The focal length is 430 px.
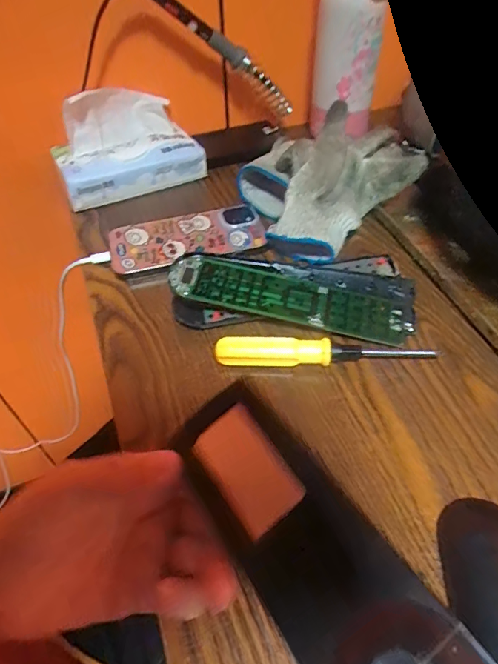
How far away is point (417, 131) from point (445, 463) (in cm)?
39.7

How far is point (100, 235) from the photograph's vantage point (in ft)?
1.43

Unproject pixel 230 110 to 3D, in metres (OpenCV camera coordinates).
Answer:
(-0.021, -0.259, 0.505)

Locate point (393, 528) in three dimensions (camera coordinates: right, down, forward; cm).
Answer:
(8.0, 10.9, 24.0)

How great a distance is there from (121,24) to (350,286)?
0.29 meters

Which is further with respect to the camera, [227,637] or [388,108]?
[388,108]

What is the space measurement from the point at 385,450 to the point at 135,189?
34.6cm

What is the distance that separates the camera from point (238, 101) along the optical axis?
48.6 cm

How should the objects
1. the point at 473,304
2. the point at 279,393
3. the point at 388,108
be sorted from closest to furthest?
1. the point at 279,393
2. the point at 473,304
3. the point at 388,108

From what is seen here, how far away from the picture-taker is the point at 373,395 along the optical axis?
0.29 meters

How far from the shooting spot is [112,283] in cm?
37.3

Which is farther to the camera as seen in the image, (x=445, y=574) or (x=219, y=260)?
(x=219, y=260)

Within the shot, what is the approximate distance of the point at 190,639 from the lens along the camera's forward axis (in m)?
0.21

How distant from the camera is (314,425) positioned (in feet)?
0.92

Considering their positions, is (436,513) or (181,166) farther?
(181,166)

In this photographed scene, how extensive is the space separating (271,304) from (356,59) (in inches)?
11.74

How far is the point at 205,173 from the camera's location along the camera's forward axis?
1.541ft

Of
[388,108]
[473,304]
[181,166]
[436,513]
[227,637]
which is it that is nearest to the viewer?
[227,637]

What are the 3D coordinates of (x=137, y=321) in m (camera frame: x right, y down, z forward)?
(-0.090, -0.008, 0.347)

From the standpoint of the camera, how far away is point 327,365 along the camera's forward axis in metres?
0.31

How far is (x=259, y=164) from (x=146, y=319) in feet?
0.63

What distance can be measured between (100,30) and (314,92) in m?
0.24

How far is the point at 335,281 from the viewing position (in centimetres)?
33.9
